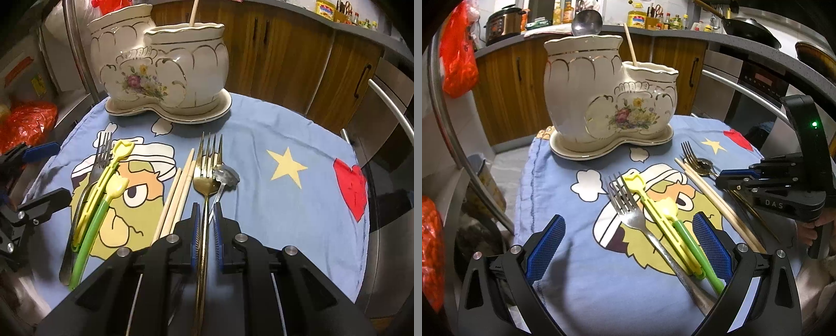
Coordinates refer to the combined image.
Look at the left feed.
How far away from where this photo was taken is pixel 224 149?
0.554ft

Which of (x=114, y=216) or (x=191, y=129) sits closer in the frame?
(x=114, y=216)

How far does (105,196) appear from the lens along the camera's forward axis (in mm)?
135

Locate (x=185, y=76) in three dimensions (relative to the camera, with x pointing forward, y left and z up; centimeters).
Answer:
(12.2, 1.7, 8.2)

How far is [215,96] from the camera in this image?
16.2 cm

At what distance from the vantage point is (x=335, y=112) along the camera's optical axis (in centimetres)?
48.5

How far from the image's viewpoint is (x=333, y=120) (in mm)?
492

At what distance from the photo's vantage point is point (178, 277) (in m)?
0.099

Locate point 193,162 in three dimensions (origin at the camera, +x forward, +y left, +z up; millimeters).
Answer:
(160, 11, 7)

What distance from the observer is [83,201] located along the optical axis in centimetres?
12.9

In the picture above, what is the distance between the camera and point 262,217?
12.6 cm

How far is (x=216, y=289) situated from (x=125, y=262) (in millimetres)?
74

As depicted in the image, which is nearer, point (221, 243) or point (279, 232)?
point (221, 243)

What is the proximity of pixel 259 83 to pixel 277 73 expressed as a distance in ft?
0.484

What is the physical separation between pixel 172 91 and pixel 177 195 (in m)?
0.098

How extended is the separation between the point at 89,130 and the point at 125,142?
0.297 feet

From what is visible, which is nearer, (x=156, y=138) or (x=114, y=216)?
(x=114, y=216)
